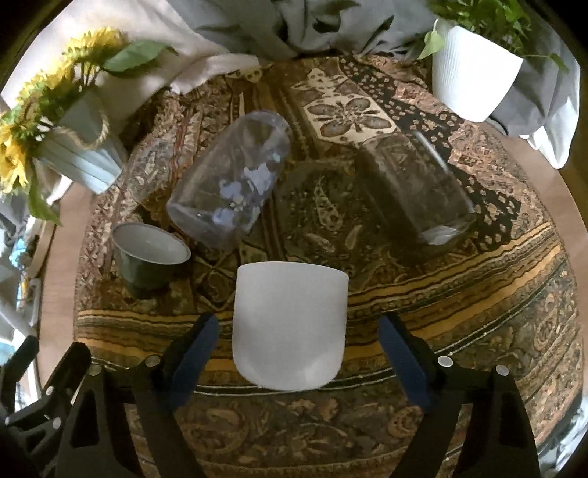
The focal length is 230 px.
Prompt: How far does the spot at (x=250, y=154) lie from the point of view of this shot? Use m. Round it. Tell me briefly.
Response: The depth of the spot at (x=250, y=154) is 0.15 metres.

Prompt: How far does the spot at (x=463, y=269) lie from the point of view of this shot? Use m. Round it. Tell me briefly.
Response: The depth of the spot at (x=463, y=269) is 0.15 metres.

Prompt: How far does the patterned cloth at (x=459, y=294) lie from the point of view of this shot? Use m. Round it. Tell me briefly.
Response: The depth of the patterned cloth at (x=459, y=294) is 0.15 metres.

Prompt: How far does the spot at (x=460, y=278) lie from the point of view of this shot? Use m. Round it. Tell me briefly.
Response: The depth of the spot at (x=460, y=278) is 0.15 metres.

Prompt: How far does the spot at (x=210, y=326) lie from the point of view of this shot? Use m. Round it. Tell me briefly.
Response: The depth of the spot at (x=210, y=326) is 0.10 metres.

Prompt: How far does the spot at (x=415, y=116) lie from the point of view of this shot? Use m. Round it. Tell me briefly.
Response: The depth of the spot at (x=415, y=116) is 0.23 metres.

